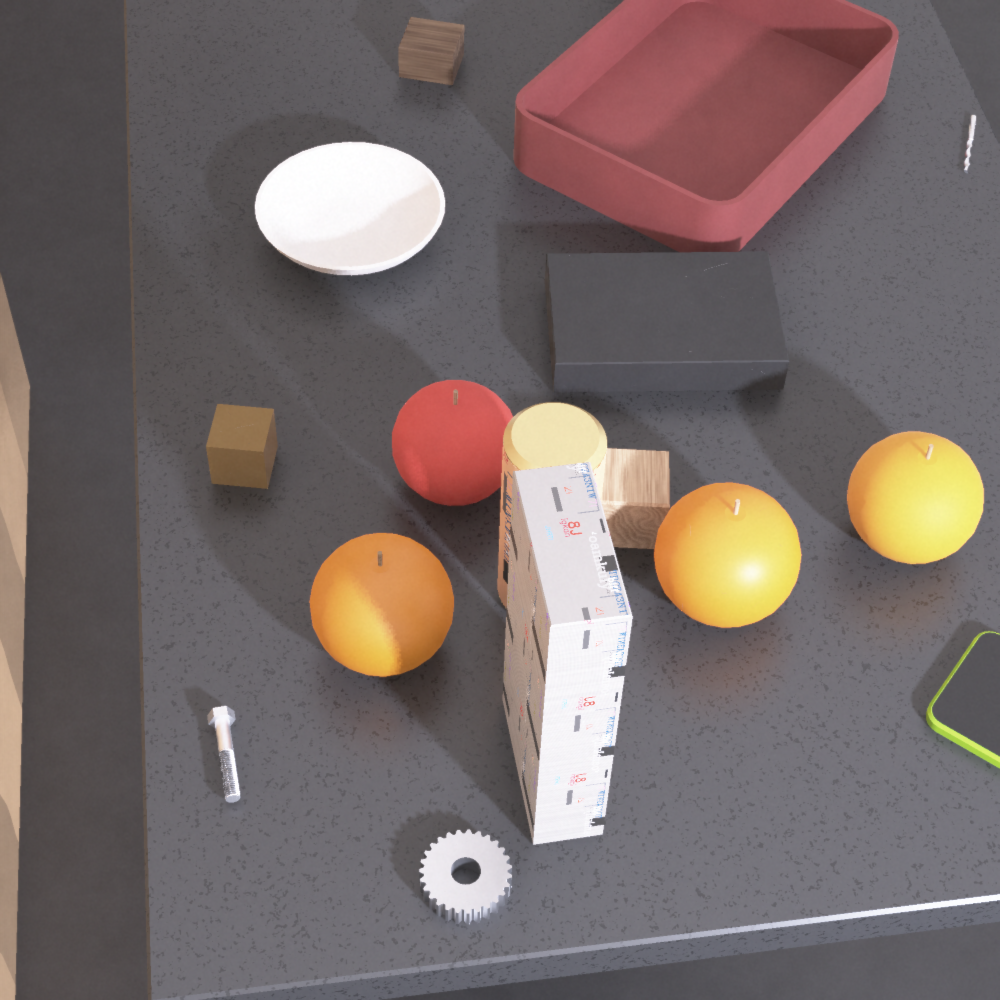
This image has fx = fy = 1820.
Compare the box at (563, 650) with the tray at (702, 111): which one is closer to the camera? -> box
How far does the bolt at (225, 749) lie from the point of view of this shot? [meters] Just the number. -> 0.950
How distant is the bolt at (225, 749) from the point at (271, 888)? [meters] Just the number. -> 0.080
Work out how far the point at (618, 437) is from the camera's viewpoint. [meters] Just the number. -> 1.105
